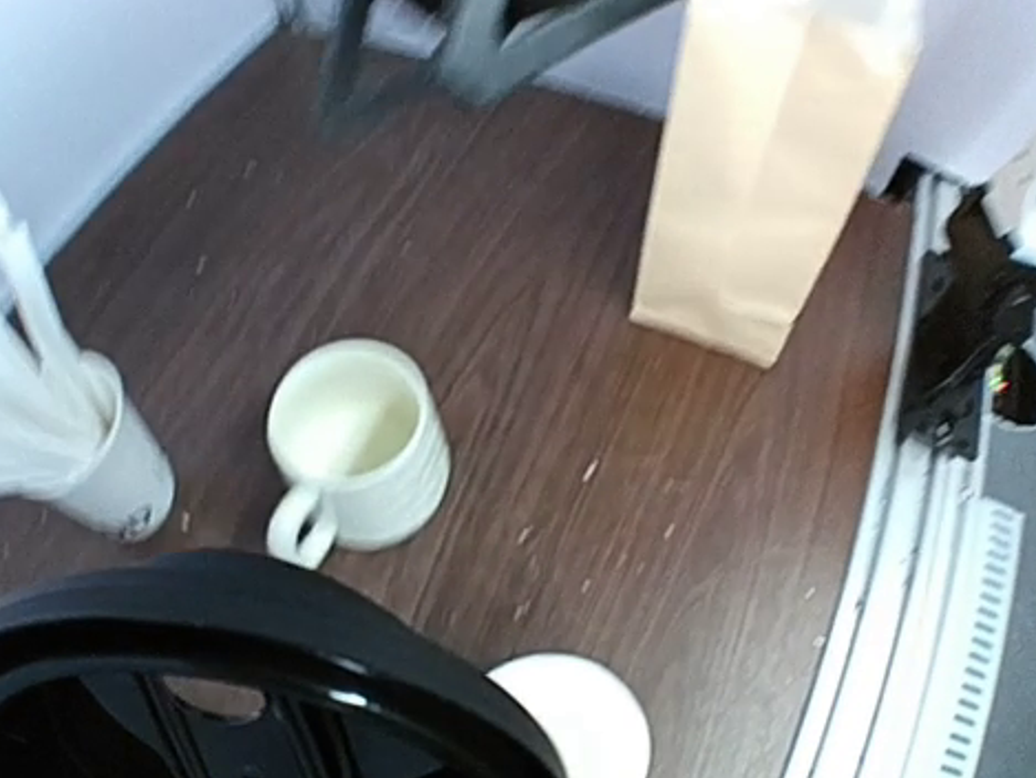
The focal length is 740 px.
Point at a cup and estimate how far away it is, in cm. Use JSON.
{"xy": [358, 445], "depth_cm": 46.5}
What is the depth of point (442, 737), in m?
0.07
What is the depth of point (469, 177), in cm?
60.4
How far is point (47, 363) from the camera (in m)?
0.37
